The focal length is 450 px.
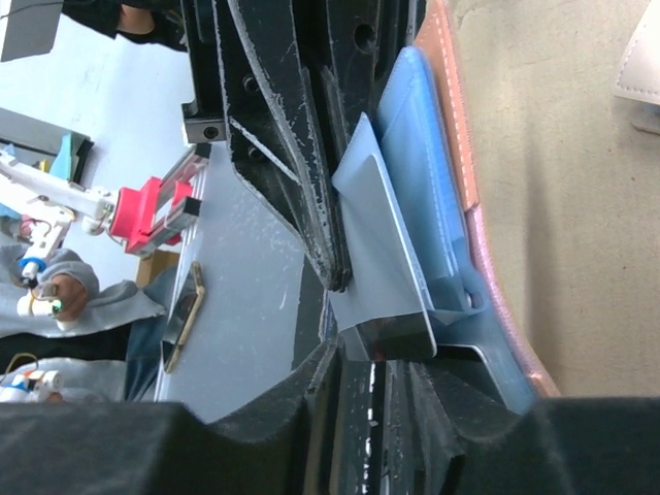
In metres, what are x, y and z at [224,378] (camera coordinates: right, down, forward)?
(-0.120, 0.151, 0.525)

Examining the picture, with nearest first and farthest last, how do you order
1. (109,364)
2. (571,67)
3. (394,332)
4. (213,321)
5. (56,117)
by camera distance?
(394,332) → (571,67) → (213,321) → (109,364) → (56,117)

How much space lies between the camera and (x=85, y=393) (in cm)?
98.9

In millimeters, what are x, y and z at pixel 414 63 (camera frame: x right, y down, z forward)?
(21, -46, 111)

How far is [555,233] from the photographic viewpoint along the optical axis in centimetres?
21.3

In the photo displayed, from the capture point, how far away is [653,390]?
0.528 feet

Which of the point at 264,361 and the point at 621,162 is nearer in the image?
the point at 621,162

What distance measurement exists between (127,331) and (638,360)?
1.137 meters

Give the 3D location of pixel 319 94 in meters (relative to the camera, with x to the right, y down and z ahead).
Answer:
(-0.003, -0.050, 0.148)

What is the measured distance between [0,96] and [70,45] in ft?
1.734

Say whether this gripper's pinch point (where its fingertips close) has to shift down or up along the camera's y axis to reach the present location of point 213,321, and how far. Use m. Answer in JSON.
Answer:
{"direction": "down", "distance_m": 0.059}

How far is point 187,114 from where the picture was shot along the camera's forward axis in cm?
19.2

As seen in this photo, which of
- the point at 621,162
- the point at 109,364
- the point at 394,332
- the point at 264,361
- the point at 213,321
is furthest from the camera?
the point at 109,364

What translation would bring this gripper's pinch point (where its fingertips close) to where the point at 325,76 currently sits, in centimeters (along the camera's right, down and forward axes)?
(-1.4, -9.4, 0.4)

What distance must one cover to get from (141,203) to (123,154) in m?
1.868

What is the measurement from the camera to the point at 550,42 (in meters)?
0.242

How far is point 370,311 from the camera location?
13.8 cm

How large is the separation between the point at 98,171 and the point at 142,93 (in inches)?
21.90

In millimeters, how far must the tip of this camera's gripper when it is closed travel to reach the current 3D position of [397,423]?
167

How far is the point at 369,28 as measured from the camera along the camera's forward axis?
0.483 ft

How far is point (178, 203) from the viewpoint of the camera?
2.704ft

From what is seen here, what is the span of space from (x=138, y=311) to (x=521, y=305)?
1.032m

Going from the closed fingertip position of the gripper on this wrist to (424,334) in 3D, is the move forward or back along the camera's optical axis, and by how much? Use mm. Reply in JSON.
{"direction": "back", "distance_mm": 35}

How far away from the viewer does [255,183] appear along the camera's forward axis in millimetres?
188

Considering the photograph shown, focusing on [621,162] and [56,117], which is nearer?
[621,162]

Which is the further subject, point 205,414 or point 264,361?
point 205,414

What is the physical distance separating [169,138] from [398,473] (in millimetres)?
2738
